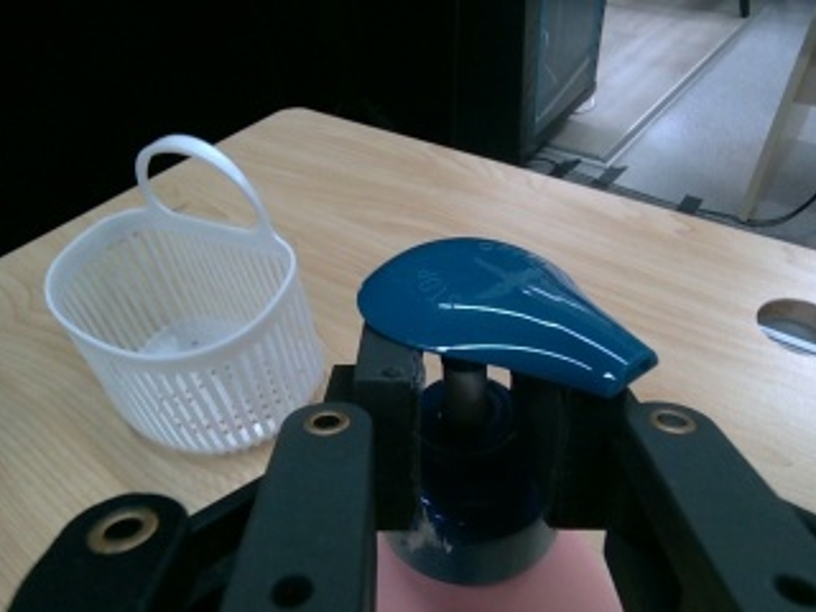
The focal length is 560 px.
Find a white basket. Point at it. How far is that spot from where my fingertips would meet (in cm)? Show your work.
Where the fingertips would meet: pixel (465, 348), depth ≈ 11.2 cm
White basket: pixel (174, 286), depth ≈ 34.8 cm
Forward = object depth − fingertip depth = 34.8 − 11.2 = 23.6 cm
Right of the fingertips ≈ -16.4 cm
Down from the fingertips ≈ -2.1 cm
Distance = √(forward² + right² + down²) = √(23.6² + (-16.4)² + (-2.1)²) = 28.8 cm
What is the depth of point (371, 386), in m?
0.077
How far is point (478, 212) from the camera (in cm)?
45.3
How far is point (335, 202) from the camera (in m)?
0.481
